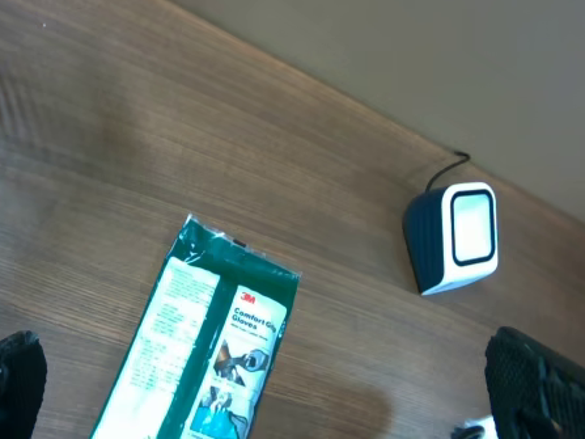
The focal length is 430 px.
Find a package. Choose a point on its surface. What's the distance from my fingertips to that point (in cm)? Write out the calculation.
Where the fingertips would meet: pixel (262, 354), depth ≈ 9.5 cm
Package: pixel (196, 366), depth ≈ 38.2 cm
Forward = object depth - fingertip depth = 38.2 - 9.5 = 28.7 cm
Right of the fingertips ≈ -6.2 cm
Down from the fingertips ≈ 11.2 cm
Straight-line distance = sqrt(forward^2 + right^2 + down^2) = sqrt(28.7^2 + (-6.2)^2 + 11.2^2) = 31.4 cm
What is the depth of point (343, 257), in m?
0.49
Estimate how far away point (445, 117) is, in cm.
57.1
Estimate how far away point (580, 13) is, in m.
0.40
